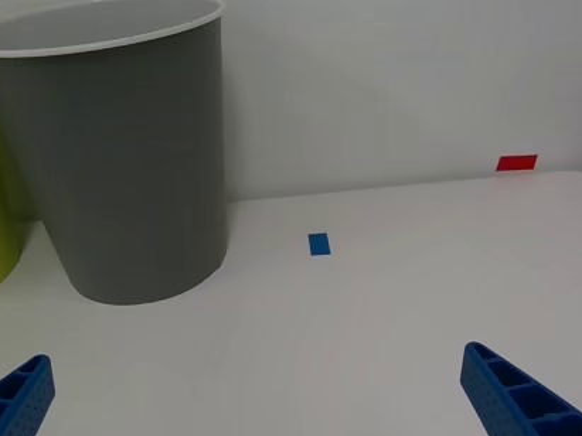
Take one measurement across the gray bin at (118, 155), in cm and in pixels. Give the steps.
Real span ≈ 28.8 cm
Edges: (88, 3), (103, 303)
Span in the image = √((103 − 88)² + (303 − 3)²) = 300 px
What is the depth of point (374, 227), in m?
0.556
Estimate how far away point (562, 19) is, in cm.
51.4
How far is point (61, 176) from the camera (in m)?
0.440
